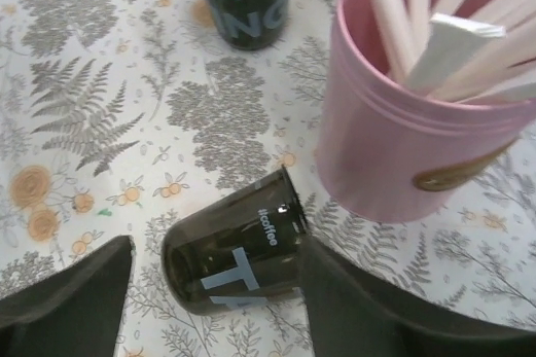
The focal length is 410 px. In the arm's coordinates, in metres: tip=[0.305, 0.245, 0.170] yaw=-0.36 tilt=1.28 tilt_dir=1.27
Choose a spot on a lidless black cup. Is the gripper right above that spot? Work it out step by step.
Lidless black cup: pixel (228, 255)
Where the gripper would land: (241, 284)
Offset right in the picture ~ -0.005 m
Offset up in the picture ~ 0.014 m
Picture right, in the arm's axes = (cos(yaw), sin(yaw)) = (cos(-0.36), sin(-0.36)) = (0.936, -0.352)
Picture up, in the arm's axes = (-sin(yaw), cos(yaw)) = (0.352, 0.936)
Move = offset right * picture right + offset up * picture up = -0.005 * (0.936, -0.352) + 0.014 * (0.352, 0.936) = (0.000, 0.015) m
Target = tip + move = (0.305, 0.245) + (0.000, 0.015) = (0.305, 0.260) m
Length of the move = sqrt(0.000**2 + 0.015**2) = 0.015 m
Lined up (within 0.02 m)? 0.015 < 0.02, so yes
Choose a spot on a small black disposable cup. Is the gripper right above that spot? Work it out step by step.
Small black disposable cup: pixel (249, 7)
Where the gripper would land: (241, 284)
Offset right in the picture ~ 0.010 m
Offset up in the picture ~ 0.210 m
Picture right, in the arm's axes = (cos(yaw), sin(yaw)) = (cos(-0.36), sin(-0.36)) = (0.936, -0.352)
Picture up, in the arm's axes = (-sin(yaw), cos(yaw)) = (0.352, 0.936)
Move = offset right * picture right + offset up * picture up = 0.010 * (0.936, -0.352) + 0.210 * (0.352, 0.936) = (0.083, 0.193) m
Target = tip + move = (0.305, 0.245) + (0.083, 0.193) = (0.388, 0.438) m
Length of the move = sqrt(0.083**2 + 0.193**2) = 0.210 m
Lined up (within 0.02 m)? 0.210 >= 0.02, so no
